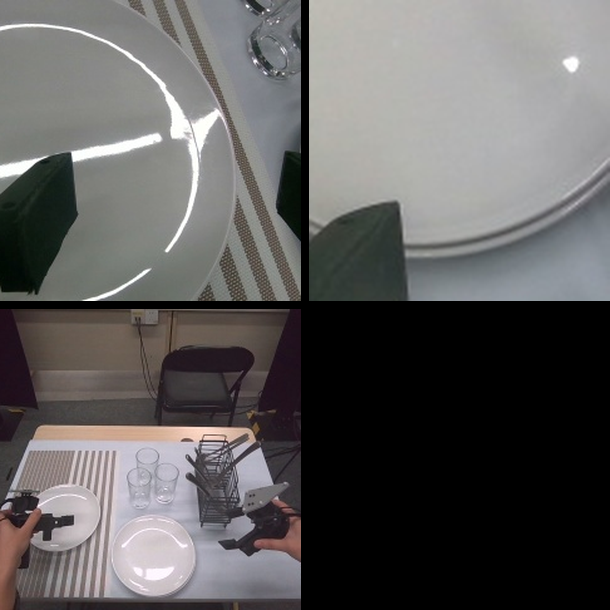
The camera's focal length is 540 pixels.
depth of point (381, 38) 28.7 centimetres.
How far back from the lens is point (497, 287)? 21.7 centimetres.
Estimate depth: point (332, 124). 26.3 centimetres.
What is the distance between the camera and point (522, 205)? 20.4 centimetres.
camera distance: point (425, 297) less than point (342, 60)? Yes.
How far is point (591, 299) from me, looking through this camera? 20.4 centimetres.
